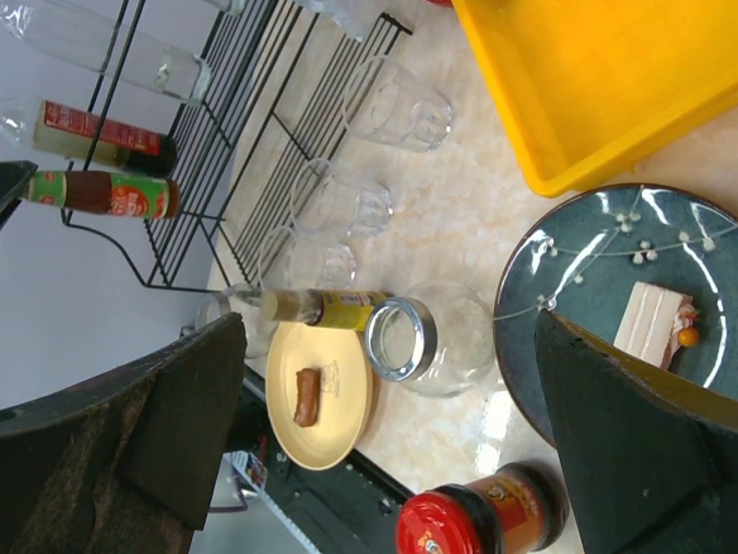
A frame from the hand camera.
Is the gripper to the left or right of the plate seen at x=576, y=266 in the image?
left

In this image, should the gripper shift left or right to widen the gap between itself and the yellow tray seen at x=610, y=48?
left

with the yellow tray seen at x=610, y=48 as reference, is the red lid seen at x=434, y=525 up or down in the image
down

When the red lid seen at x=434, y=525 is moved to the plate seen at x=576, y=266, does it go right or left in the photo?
right

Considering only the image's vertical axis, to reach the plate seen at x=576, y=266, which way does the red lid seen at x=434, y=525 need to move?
up

